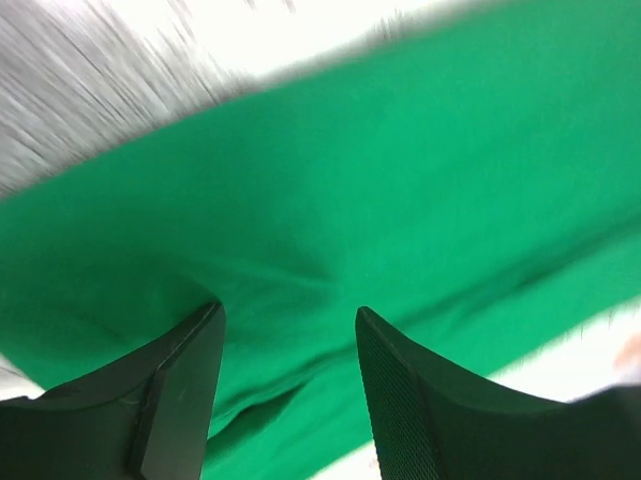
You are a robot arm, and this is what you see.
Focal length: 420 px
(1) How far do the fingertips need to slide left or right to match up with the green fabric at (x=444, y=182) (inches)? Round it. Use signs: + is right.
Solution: 2
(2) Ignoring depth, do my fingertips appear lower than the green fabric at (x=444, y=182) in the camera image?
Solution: yes
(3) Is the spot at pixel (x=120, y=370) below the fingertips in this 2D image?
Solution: yes
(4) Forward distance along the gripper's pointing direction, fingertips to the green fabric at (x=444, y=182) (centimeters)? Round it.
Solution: 3
